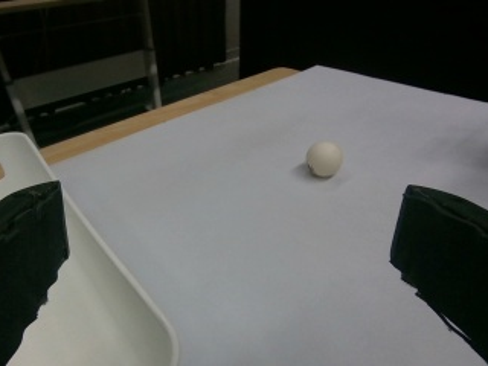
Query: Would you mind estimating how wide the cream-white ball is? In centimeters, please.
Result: About 4 centimeters.
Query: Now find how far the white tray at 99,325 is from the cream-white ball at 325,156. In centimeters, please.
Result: Looks like 28 centimeters.
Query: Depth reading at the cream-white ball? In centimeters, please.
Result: 36 centimeters.
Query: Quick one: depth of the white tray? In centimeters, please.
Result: Close to 24 centimeters.
